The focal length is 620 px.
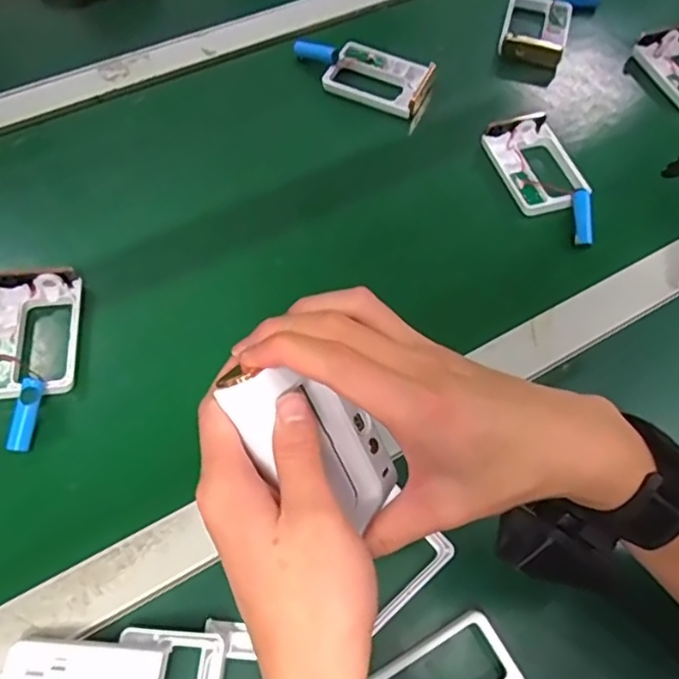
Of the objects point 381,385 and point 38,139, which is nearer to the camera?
point 381,385

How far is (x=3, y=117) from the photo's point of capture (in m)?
0.602

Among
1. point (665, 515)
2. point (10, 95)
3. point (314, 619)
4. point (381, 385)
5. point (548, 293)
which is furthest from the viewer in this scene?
point (10, 95)

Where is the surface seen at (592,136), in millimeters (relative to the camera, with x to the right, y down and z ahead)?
(266, -214, 652)

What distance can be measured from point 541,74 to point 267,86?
0.300 meters

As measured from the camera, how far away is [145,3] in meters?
0.786

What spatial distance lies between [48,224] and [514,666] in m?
0.513

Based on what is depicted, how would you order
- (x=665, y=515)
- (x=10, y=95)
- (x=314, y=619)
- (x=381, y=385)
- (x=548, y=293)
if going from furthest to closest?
(x=10, y=95)
(x=548, y=293)
(x=665, y=515)
(x=381, y=385)
(x=314, y=619)

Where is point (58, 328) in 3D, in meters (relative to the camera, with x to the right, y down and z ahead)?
(-0.217, -0.008, 0.478)

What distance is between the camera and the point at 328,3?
713mm

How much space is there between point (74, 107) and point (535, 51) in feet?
1.568

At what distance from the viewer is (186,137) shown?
620 millimetres

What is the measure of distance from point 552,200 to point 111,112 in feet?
1.390

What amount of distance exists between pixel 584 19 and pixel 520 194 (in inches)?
12.46

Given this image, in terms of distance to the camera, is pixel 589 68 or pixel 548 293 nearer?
pixel 548 293

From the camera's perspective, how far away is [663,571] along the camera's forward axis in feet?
1.040

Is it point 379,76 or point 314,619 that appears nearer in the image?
point 314,619

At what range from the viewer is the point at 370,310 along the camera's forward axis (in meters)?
0.278

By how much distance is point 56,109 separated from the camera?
610 mm

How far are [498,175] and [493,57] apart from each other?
0.183 meters

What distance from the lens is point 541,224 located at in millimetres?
544

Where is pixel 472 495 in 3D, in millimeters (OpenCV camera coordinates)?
(58, 68, 269)

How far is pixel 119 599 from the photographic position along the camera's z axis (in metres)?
0.381
